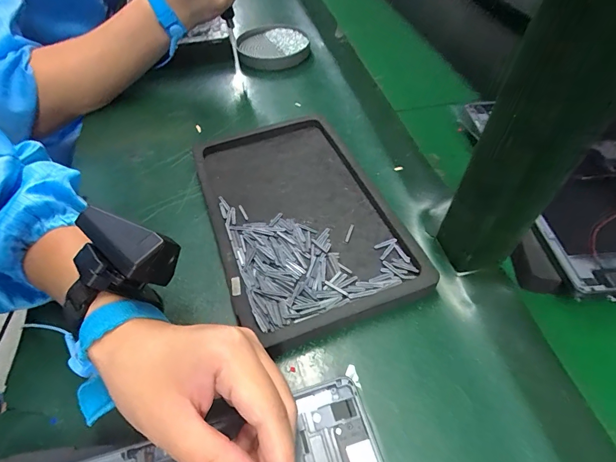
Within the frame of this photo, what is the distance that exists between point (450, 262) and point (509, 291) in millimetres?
47

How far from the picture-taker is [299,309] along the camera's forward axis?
271mm

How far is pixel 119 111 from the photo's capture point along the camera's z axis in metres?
0.486

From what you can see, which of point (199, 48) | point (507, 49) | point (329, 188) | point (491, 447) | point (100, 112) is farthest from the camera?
point (507, 49)

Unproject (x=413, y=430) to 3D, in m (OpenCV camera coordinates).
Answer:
(0.068, 0.130, 0.233)

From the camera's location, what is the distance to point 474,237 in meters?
0.275

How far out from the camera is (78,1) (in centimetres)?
57.8

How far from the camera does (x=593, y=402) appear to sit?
239mm

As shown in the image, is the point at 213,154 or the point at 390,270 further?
the point at 213,154

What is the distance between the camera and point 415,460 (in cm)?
22.3

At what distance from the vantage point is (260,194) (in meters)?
0.358

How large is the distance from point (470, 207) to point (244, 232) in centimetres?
18.8

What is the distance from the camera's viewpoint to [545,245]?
0.937 ft

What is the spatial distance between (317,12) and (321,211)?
1.565ft

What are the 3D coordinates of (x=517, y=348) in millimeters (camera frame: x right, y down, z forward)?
(150, 84, 258)

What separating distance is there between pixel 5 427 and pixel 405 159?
1.320ft

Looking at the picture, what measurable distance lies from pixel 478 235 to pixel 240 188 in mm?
221

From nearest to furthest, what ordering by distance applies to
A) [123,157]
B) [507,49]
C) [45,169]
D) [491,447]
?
[491,447]
[45,169]
[123,157]
[507,49]

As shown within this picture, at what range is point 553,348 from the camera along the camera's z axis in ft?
0.850

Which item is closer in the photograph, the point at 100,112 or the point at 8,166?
the point at 8,166

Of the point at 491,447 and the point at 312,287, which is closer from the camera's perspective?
the point at 491,447

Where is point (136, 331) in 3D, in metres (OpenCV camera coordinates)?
(-0.098, 0.057, 0.205)
